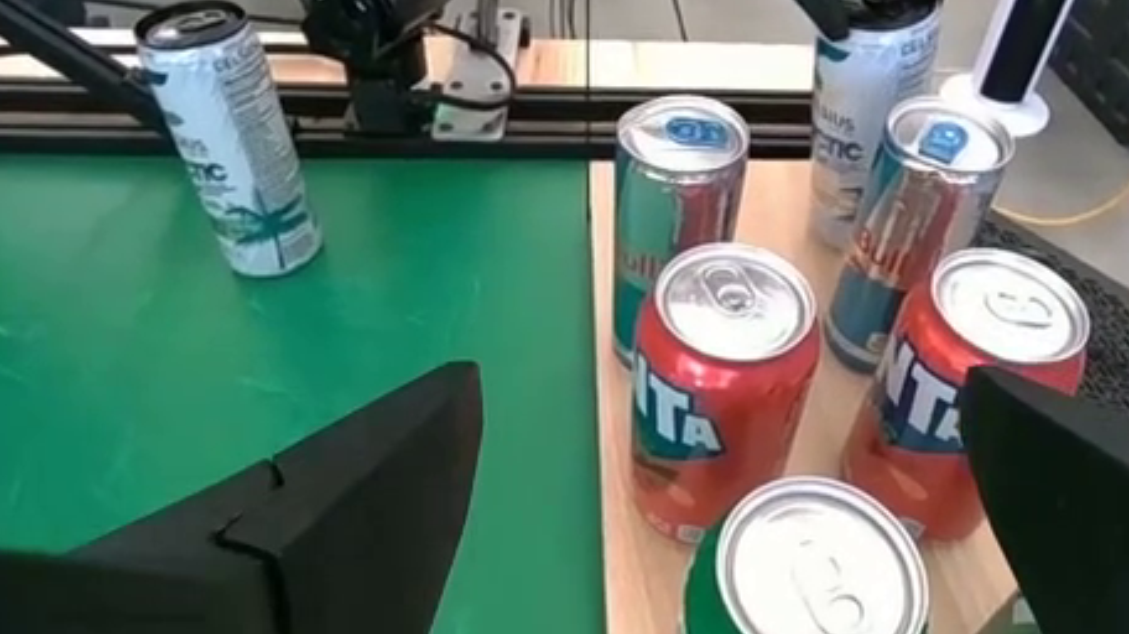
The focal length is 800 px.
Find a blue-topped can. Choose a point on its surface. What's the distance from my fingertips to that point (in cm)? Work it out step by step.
Where the fingertips would meet: at (729, 395), depth ≈ 10.9 cm
Blue-topped can: at (947, 149), depth ≈ 32.3 cm
Forward = object depth − fingertip depth = 32.3 − 10.9 = 21.4 cm
Right of the fingertips ≈ 10.9 cm
Down from the fingertips ≈ -6.3 cm
Straight-line distance = √(forward² + right² + down²) = √(21.4² + 10.9² + (-6.3)²) = 24.8 cm
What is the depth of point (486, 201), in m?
0.55
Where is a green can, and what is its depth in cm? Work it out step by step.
Pixel: (803, 615)
Edge pixels: (687, 590), (927, 590)
Size in pixels = 927 − 687 = 240 px
Physical size ≈ 6.2 cm
Depth = focal length × physical size ÷ size in pixels = 800 × 6.2 ÷ 240 = 20.7 cm
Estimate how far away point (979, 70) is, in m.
2.22
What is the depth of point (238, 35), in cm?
39.8
